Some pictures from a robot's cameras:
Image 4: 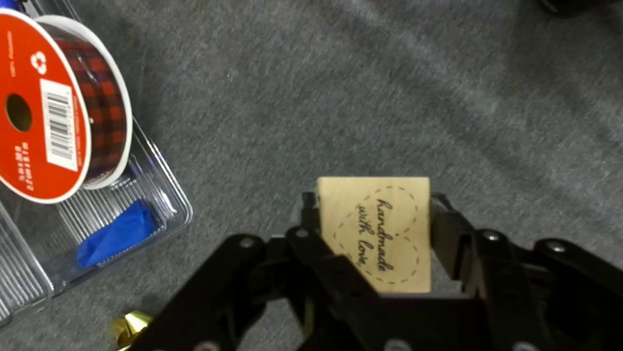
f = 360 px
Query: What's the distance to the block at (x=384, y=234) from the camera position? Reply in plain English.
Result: Approximately 0.160 m.
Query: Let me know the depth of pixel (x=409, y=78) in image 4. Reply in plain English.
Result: Pixel (x=409, y=78) in image 4 sits about 0.220 m away.
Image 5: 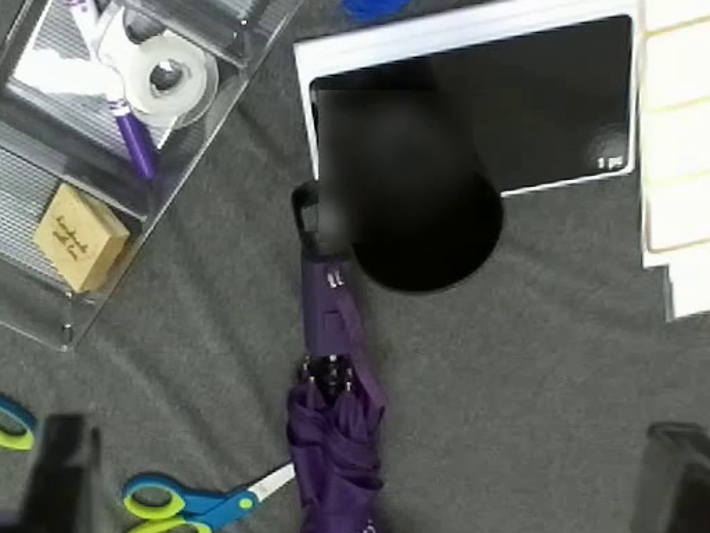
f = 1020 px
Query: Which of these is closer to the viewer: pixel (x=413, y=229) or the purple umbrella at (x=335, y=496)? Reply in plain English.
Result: pixel (x=413, y=229)
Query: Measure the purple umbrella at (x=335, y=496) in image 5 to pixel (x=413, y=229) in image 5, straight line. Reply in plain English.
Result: About 0.247 m, straight-line.
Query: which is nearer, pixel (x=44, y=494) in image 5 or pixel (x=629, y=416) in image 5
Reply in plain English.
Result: Pretty sure it's pixel (x=44, y=494) in image 5.
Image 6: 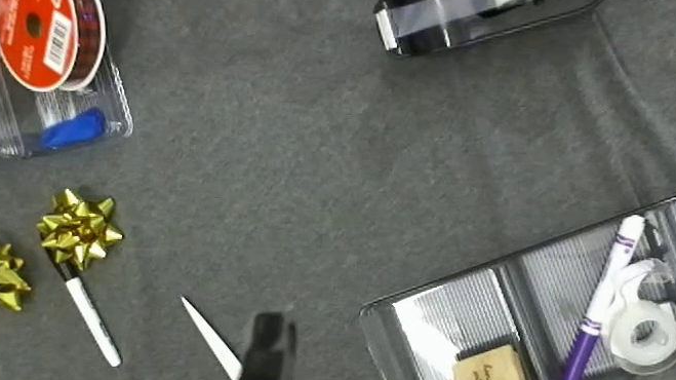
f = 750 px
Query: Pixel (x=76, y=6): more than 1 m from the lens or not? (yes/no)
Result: no
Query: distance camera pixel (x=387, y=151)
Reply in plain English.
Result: Somewhere near 0.598 m.
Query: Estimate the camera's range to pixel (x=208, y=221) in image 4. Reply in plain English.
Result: The camera is 0.242 m from pixel (x=208, y=221) in image 4.
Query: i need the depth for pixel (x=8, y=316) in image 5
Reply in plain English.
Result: About 0.698 m.
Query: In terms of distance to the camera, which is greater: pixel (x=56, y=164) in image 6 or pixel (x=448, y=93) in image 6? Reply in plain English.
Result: I think pixel (x=56, y=164) in image 6.
